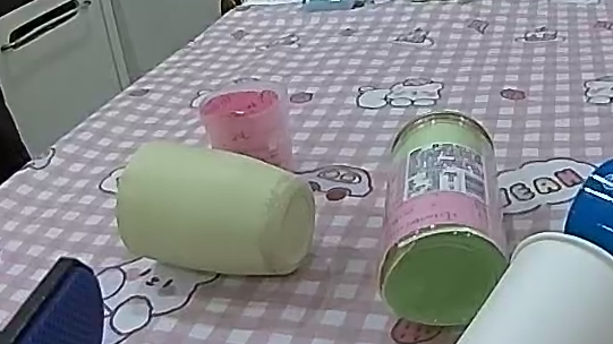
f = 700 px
Q: Between the white paper cup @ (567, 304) and the image centre, which has the larger pixel x-coordinate, the centre or the object?
a) the centre
b) the object
A: b
Q: Suppose the lens faces south horizontally: is the white paper cup more to the west or east of the image centre?
a) west
b) east
A: a
